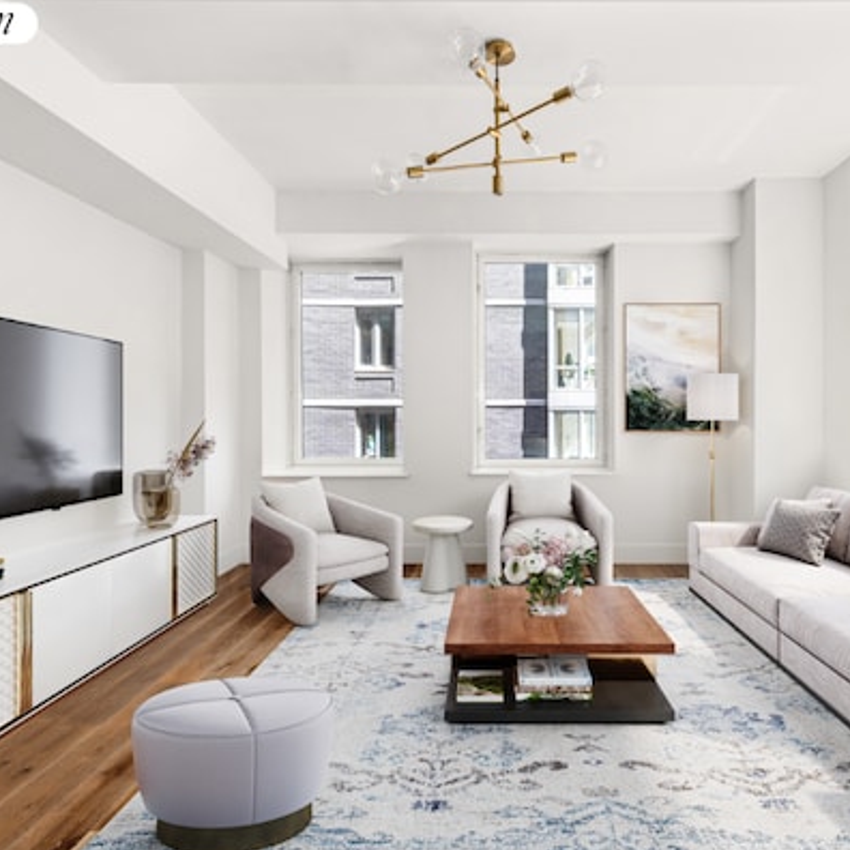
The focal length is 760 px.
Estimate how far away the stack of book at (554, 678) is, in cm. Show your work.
Endpoints: (515, 678), (592, 678)
Real span ≈ 30.9 cm
Apparent span = 592 - 515 = 77 px
Depth = focal length · real span / apparent span = 760 · 30.9 / 77 = 305.0 cm
